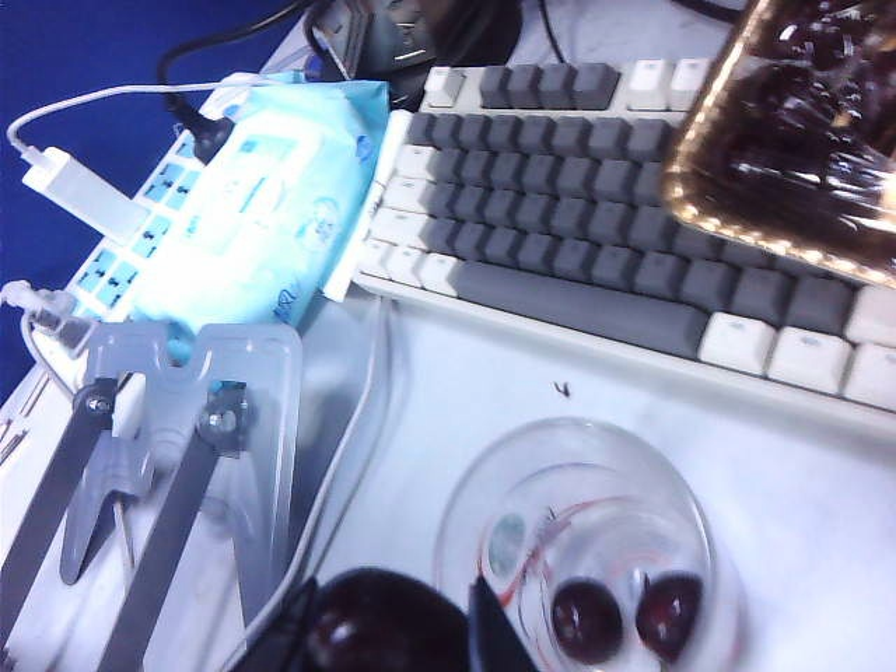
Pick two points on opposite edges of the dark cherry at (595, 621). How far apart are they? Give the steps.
Actual size ≈ 2.4 cm
Edges: (552, 621), (620, 621)
Size in pixels = 620 - 552 = 68 px
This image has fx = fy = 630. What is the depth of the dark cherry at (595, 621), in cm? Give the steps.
Depth = focal length × actual size / size in pixels = 630 × 2.4 / 68 = 22.2 cm
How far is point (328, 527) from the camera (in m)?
0.33
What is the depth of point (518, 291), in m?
0.28
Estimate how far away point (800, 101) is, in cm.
21.2
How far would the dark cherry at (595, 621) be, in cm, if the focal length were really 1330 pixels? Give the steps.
Depth = focal length × actual size / size in pixels = 1330 × 2.4 / 68 = 46.9 cm
